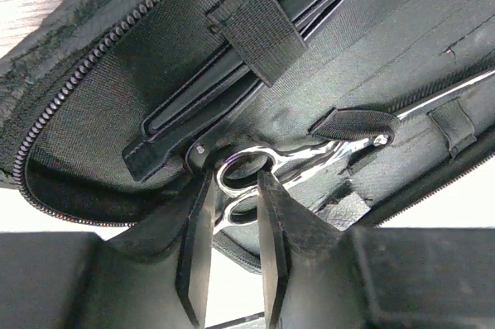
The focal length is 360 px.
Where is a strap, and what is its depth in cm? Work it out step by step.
Pixel: (454, 124)
Edges: (442, 134), (469, 119)
Size in the image = √((469 − 442)² + (134 − 119)²) = 31 px
Actual size ≈ 1.4 cm
Distance = focal length × actual size ÷ size in the image = 360 × 1.4 ÷ 31 = 16.3 cm
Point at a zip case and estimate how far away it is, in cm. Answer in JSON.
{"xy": [240, 40], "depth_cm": 11.2}
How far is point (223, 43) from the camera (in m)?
0.115
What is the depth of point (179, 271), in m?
0.060
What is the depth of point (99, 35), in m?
0.098
